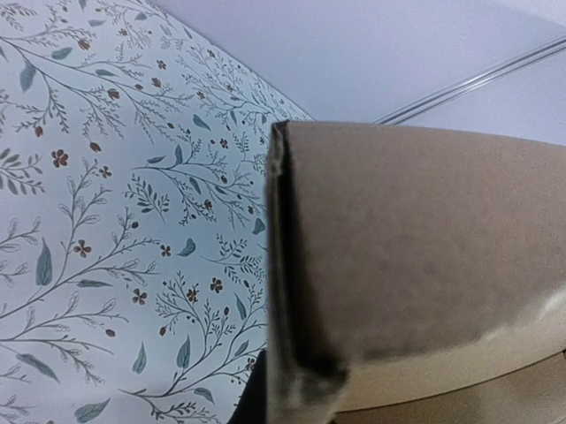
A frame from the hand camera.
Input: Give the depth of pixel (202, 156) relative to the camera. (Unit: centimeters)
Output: 36.2 centimeters
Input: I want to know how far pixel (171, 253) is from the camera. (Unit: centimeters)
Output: 27.3 centimeters
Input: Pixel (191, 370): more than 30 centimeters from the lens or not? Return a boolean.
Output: false
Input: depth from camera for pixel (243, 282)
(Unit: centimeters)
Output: 34.1 centimeters
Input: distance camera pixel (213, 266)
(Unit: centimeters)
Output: 31.3 centimeters
